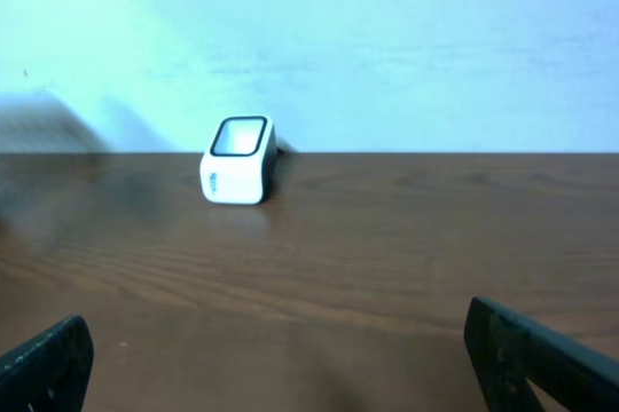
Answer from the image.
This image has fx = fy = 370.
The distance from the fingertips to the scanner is 40.4 centimetres.
